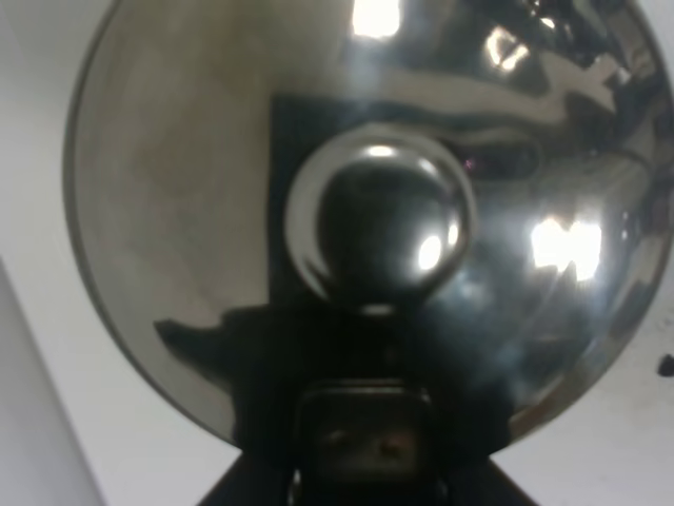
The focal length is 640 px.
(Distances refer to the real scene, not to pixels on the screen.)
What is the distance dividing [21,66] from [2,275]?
4.77 inches

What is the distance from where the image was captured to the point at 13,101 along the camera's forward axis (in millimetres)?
271

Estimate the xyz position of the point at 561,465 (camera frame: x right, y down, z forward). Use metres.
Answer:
(0.096, 0.091, 0.282)

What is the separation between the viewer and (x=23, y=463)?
1.209 feet

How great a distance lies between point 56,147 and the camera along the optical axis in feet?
0.908

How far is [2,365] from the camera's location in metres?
0.354

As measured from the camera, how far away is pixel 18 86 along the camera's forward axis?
26.6 cm

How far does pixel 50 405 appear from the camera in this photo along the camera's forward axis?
0.382 m

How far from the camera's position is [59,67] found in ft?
0.835

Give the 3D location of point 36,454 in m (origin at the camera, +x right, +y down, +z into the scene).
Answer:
(-0.179, 0.115, 0.377)

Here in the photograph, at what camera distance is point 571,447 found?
27.5 cm

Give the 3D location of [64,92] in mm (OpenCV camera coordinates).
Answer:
(-112, -67, 260)

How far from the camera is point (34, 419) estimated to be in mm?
374
